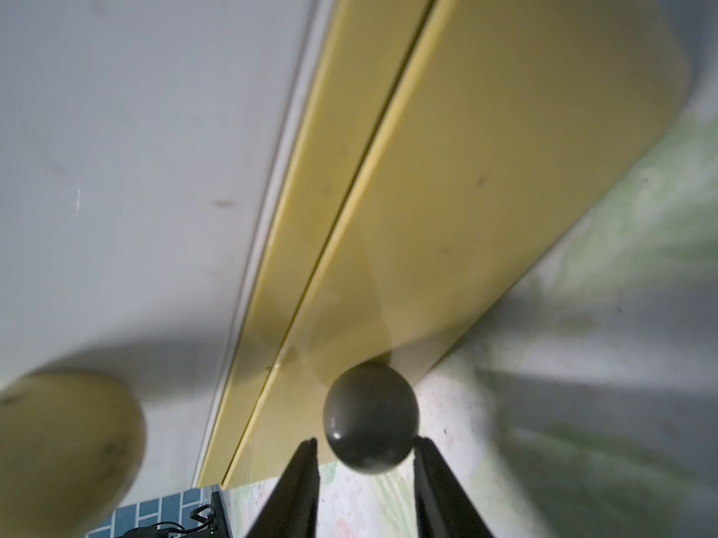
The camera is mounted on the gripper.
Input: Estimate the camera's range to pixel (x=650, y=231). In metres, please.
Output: 0.065 metres from the camera.
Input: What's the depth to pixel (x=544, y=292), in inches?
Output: 3.3 inches, roughly.
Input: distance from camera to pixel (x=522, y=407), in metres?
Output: It's about 0.086 metres away.
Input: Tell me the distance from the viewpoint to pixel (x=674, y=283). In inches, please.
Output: The depth is 2.4 inches.
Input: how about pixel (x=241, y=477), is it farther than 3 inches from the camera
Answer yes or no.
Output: Yes.
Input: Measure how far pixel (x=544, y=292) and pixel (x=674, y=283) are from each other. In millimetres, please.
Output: Just about 26 millimetres.
